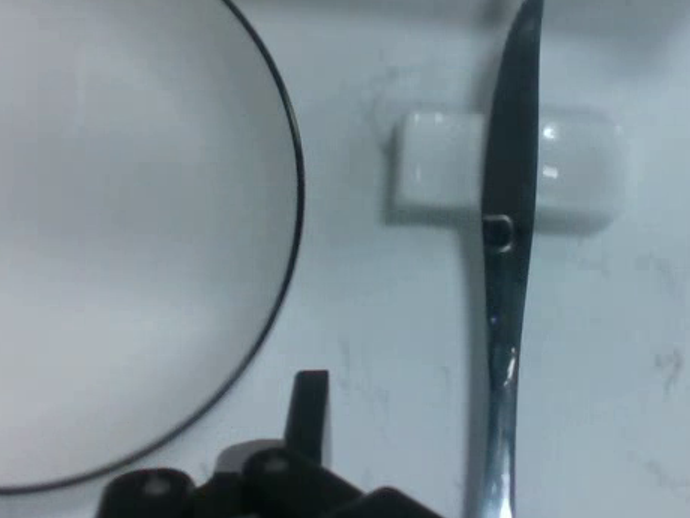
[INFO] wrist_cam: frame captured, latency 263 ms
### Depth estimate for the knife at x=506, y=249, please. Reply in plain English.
The range from the camera to the knife at x=506, y=249 is 0.292 m.

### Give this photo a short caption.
Knife on a rest beside a plate

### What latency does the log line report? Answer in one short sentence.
The log line reports a latency of 263 ms.

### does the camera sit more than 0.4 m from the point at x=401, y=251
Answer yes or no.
No

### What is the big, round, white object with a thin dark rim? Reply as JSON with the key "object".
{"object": "plate"}

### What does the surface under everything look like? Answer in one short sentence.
It is a pale surface with faint grey marks.

